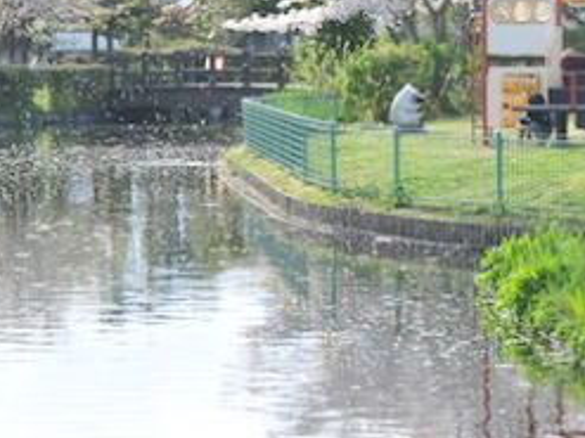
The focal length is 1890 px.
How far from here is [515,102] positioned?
102 feet

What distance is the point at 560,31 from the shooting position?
31.1 m

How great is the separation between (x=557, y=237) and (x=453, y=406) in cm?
613

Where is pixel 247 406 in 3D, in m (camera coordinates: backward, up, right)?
(-15.00, -1.47, -0.35)

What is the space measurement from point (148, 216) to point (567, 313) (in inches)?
544

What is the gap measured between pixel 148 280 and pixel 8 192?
13.1m

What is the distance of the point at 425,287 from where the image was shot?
21.4m

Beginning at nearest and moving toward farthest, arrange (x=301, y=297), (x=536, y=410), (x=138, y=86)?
(x=536, y=410)
(x=301, y=297)
(x=138, y=86)

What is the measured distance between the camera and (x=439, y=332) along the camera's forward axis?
18361mm

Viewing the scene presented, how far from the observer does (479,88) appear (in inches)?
1308

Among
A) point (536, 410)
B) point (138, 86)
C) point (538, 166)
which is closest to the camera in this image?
point (536, 410)

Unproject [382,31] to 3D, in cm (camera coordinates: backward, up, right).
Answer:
(-4778, 474, 228)

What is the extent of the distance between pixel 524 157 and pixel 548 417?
11329 millimetres

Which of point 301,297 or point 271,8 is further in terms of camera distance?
point 271,8

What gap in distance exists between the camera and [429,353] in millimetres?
17215

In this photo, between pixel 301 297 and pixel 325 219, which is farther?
pixel 325 219

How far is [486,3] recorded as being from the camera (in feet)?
103

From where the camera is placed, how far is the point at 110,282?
2257 centimetres

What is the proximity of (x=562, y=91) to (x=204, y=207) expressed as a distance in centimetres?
632

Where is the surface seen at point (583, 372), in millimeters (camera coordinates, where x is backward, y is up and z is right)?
(-16028, -1298, 2461)

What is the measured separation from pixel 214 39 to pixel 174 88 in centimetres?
1524

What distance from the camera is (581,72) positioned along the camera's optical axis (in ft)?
101

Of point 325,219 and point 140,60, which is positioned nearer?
point 325,219
